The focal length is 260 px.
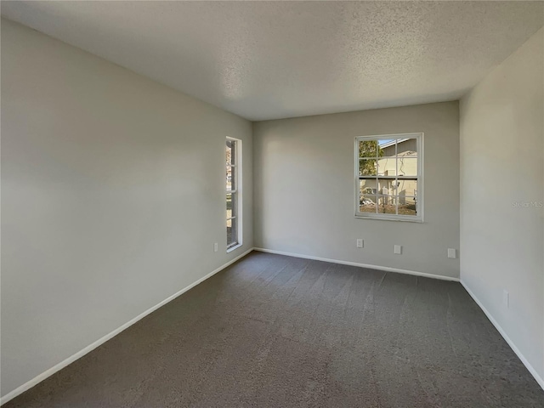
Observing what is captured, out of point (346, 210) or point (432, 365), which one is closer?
point (432, 365)

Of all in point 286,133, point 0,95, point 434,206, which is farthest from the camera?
point 286,133

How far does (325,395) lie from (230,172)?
3402mm

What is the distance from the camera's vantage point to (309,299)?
9.79 ft

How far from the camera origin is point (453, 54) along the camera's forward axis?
6.91 feet

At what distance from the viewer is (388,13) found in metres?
1.58

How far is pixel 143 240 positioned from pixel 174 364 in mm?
1210

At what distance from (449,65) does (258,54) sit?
1.72 metres

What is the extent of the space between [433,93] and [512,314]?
8.00ft

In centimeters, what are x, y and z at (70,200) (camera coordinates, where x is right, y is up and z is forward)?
(-155, 3, 196)

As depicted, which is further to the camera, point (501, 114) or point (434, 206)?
point (434, 206)

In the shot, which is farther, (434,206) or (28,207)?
(434,206)

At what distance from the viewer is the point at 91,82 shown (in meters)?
2.09

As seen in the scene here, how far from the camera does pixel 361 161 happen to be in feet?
13.2

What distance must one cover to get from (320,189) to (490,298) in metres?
2.46

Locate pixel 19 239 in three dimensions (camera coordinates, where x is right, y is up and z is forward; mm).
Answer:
(-1677, -234, 1696)

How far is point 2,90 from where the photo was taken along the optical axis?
5.25ft

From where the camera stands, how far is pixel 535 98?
179cm

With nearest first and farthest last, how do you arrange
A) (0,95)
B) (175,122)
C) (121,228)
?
(0,95) < (121,228) < (175,122)

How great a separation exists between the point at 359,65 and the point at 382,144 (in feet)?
6.12

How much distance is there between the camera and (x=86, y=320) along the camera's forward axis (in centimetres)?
210

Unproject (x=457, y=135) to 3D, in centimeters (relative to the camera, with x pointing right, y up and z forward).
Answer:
(245, 90, 337)

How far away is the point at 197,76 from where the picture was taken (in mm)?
2559
